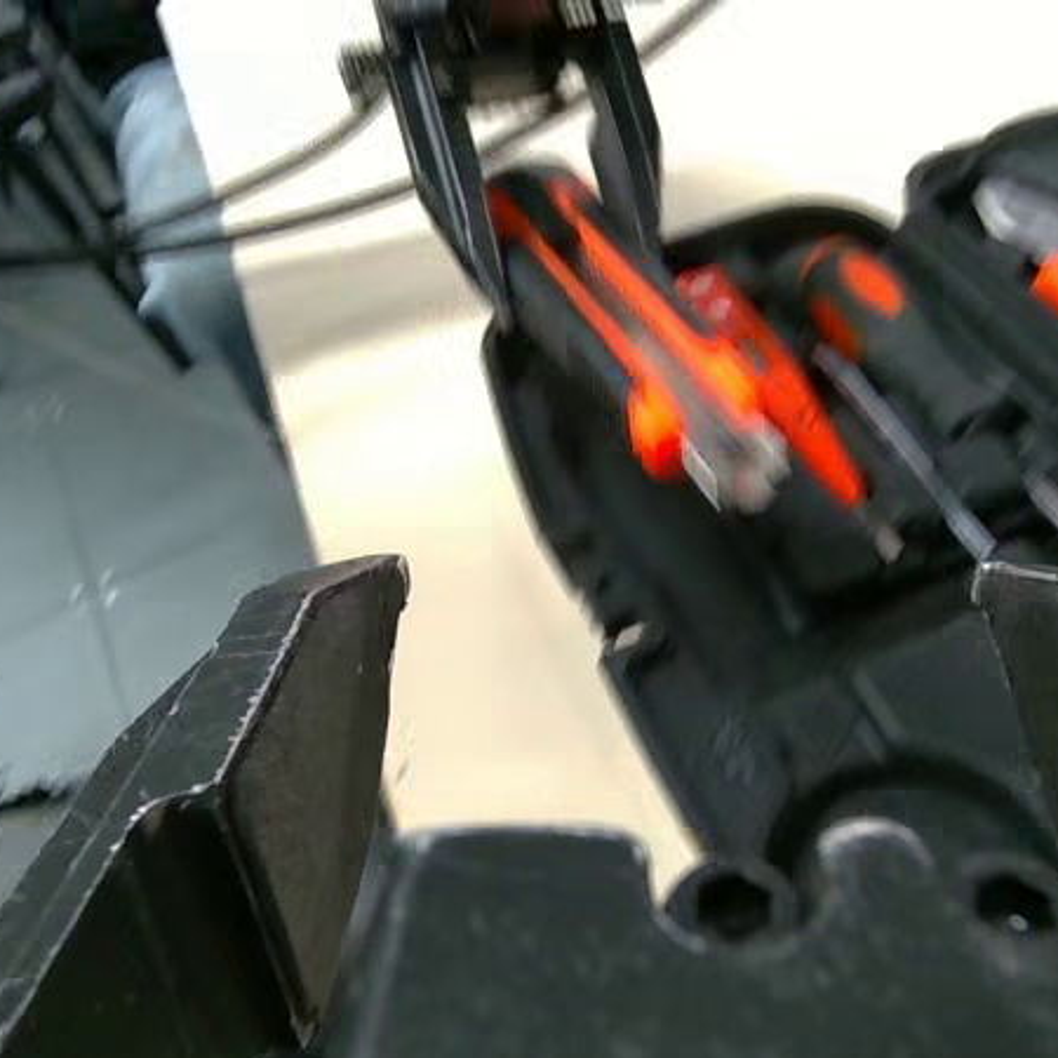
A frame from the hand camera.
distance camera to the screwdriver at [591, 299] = 0.228 m
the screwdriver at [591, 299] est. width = 0.028 m
